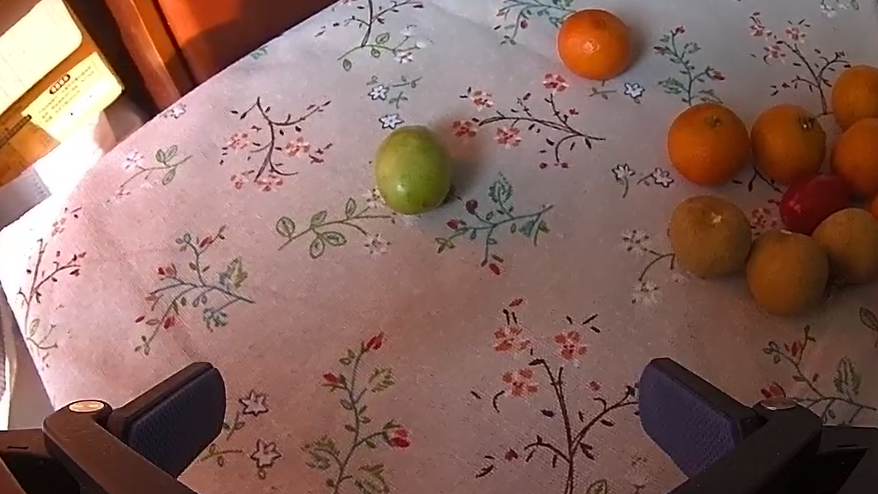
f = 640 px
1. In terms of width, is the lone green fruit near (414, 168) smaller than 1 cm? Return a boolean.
False
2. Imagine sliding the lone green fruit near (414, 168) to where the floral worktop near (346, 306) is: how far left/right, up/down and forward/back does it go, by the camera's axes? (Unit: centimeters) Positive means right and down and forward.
[-2.3, 4.7, -0.6]
